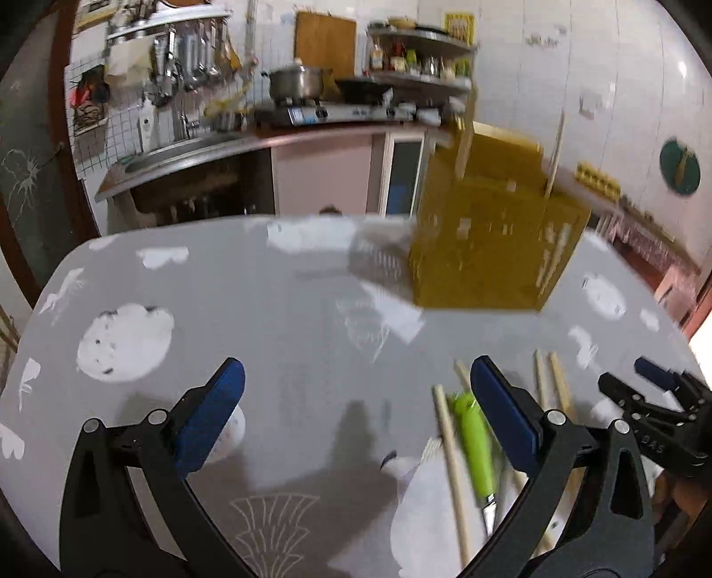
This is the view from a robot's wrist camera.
### From this vantage point, how far off is point (406, 364), in metres?
It's roughly 0.20 m from the lens.

### If I'm looking through this camera, how far away is the green-handled knife @ (476, 444), in metres?
I'd estimate 0.15 m.

### The kitchen counter @ (266, 142) vs the grey patterned table @ (276, 320), which is nearer the lens?
The grey patterned table is nearer.

### is point (437, 344) nearer to camera compared to point (227, 86)
Yep.

### Compute the depth of point (522, 240) in camera coordinates. (in metres)
Looks like 0.20 m.

### Which of the two, the yellow slotted utensil holder @ (494, 240) or point (423, 113), is further from the camera?
Point (423, 113) is more distant.

### Order point (473, 236) and point (235, 449) by distance to the camera: which is closest?
Point (235, 449) is closer to the camera.

### What is the direct line distance between the yellow slotted utensil holder @ (494, 240) and point (423, 113), in metres?
Just about 1.79 m.

